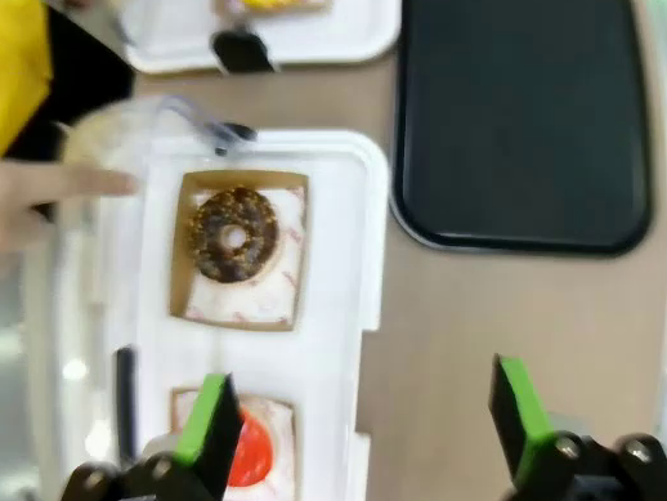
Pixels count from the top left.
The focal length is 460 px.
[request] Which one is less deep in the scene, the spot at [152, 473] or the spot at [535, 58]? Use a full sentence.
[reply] Weighing the spot at [152, 473] against the spot at [535, 58] for camera distance, the nearer is the spot at [152, 473].
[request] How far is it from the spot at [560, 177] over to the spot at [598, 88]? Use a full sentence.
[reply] The spot at [560, 177] and the spot at [598, 88] sit about 0.108 m from each other.
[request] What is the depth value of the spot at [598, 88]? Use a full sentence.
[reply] The distance from the camera to the spot at [598, 88] comes out to 0.399 m.
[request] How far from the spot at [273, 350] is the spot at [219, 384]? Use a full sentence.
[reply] The spot at [273, 350] lies at a distance from the spot at [219, 384] of about 0.320 m.
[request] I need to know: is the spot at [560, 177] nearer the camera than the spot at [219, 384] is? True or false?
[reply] false
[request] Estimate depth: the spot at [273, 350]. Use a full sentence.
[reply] The spot at [273, 350] appears at a camera distance of 0.441 m.
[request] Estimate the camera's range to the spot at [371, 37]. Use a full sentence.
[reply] In this image, the depth of the spot at [371, 37] is roughly 0.428 m.
